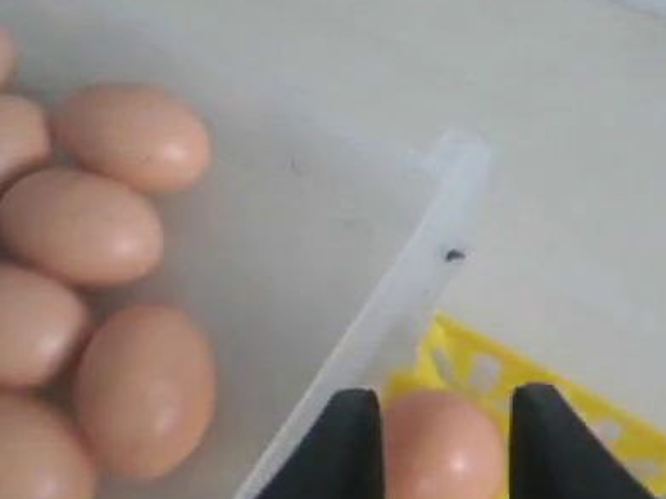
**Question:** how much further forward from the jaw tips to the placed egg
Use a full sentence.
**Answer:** Along the tool axis, the placed egg sits beyond the tool tip by 9.7 cm.

